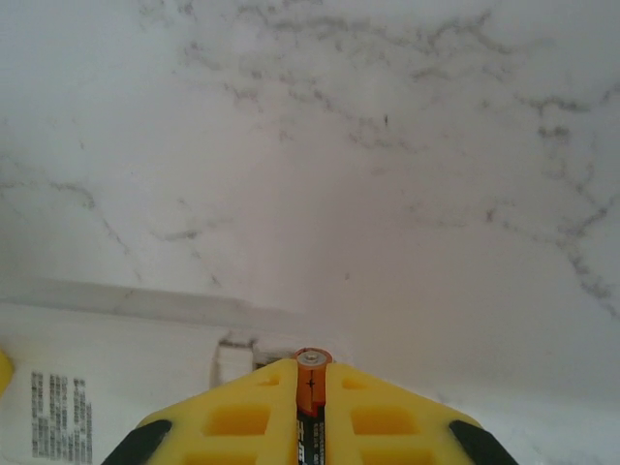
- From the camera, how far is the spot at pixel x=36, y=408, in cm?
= 11.1
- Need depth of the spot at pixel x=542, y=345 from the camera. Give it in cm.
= 9.7
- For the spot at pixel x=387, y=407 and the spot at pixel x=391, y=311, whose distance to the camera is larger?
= spot at pixel x=391, y=311
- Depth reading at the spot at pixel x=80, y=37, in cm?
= 12.0
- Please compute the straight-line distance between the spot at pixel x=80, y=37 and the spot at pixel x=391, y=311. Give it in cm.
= 12.8
